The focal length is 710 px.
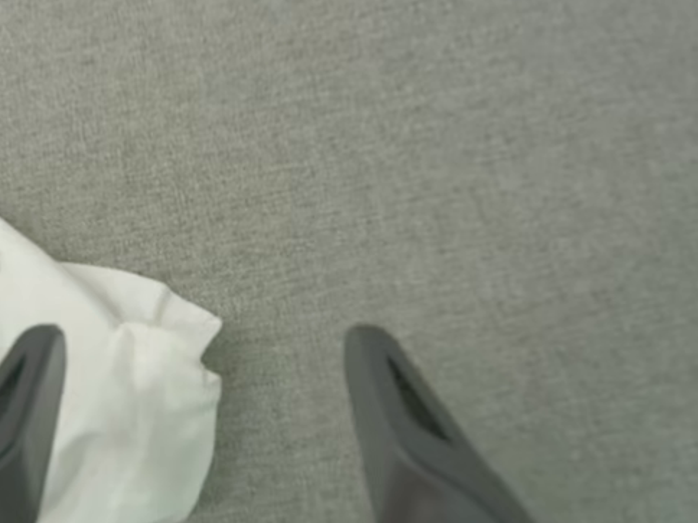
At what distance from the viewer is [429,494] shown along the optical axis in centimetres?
8.2

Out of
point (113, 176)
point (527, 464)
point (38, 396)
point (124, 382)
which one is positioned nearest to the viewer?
point (38, 396)

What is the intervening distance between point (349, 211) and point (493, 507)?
113 millimetres

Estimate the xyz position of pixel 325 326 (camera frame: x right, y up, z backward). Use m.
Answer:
(-0.006, -0.015, -0.172)

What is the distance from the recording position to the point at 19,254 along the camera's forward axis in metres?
0.154

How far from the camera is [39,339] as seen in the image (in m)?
0.093

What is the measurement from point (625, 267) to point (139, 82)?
134 mm

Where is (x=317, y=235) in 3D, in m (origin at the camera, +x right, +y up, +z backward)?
(-0.008, 0.007, -0.181)

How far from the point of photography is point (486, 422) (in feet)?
0.544

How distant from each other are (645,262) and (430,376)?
57 mm

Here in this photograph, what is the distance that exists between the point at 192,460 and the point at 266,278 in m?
0.050

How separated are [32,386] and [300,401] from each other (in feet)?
0.285

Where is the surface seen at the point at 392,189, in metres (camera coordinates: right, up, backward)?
(0.010, 0.018, -0.186)

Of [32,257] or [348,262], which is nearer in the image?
[32,257]

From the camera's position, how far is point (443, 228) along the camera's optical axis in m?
0.183

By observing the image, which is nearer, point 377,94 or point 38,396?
point 38,396

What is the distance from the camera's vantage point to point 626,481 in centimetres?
16.3

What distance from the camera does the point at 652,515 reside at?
16.0 cm

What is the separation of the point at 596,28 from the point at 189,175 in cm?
11.5

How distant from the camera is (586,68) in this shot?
0.201 meters

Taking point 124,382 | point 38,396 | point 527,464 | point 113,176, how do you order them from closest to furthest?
point 38,396 → point 124,382 → point 527,464 → point 113,176

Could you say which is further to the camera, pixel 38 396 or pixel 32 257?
pixel 32 257

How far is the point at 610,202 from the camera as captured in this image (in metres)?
0.186
